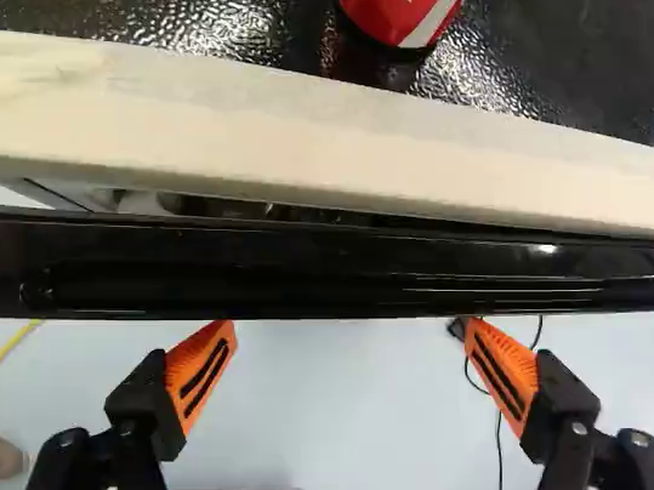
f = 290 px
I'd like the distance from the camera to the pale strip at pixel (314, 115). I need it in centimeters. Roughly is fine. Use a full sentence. The range from the camera to the pale strip at pixel (314, 115) is 13 cm.
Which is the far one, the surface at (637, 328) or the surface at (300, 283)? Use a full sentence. Comparing the surface at (300, 283) and the surface at (637, 328), the more distant object is the surface at (637, 328).
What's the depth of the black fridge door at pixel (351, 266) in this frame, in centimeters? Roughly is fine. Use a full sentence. From where the picture was taken, the black fridge door at pixel (351, 266) is about 13 cm away.
